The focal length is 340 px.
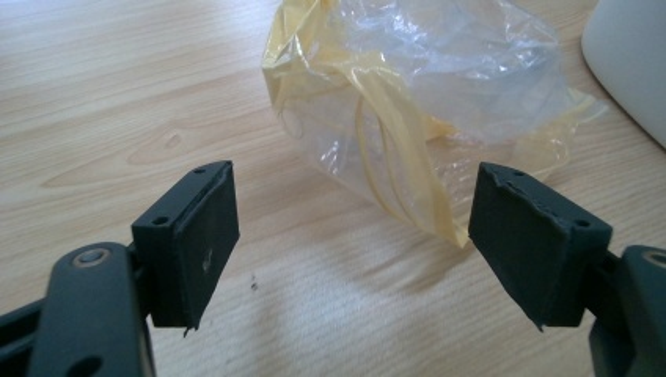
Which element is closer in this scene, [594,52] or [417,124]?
[417,124]

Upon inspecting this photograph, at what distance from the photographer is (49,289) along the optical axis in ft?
0.198

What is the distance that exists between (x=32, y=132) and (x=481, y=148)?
0.239 meters

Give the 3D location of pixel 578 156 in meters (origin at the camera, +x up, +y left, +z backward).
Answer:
(0.017, -0.128, -0.176)

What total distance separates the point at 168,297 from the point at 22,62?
233 millimetres

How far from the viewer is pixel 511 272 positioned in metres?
0.089

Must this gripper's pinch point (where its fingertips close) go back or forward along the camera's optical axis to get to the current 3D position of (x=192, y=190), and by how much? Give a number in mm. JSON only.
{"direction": "back", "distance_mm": 26}

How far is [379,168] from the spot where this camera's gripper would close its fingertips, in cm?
2.8

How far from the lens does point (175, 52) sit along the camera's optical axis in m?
0.217

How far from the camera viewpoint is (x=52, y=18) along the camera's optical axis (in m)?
0.236

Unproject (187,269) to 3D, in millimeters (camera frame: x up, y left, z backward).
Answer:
(-18, 32, -74)

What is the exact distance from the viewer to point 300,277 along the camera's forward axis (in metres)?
0.142

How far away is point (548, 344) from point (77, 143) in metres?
0.237

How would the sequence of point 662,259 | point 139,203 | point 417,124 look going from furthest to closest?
1. point 139,203
2. point 417,124
3. point 662,259

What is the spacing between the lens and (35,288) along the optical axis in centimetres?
13.8

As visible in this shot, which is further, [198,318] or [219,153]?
[219,153]

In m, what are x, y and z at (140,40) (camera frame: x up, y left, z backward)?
(0.099, 0.127, -0.224)

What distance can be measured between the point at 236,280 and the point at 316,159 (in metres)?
0.065

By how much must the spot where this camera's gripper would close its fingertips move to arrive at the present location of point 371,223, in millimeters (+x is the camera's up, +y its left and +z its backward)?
(-14, -8, -43)

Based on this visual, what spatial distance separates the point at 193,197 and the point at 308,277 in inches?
2.87

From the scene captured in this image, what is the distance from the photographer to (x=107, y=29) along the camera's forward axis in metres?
0.230

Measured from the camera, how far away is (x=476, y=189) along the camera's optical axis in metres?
0.105

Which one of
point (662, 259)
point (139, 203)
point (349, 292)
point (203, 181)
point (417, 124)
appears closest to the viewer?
point (662, 259)

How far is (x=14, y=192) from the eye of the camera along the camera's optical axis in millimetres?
162

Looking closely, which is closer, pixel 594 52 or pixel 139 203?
pixel 139 203

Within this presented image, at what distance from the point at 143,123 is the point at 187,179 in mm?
118

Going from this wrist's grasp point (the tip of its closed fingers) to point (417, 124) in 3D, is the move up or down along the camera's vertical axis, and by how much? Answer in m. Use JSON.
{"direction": "up", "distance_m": 0.023}
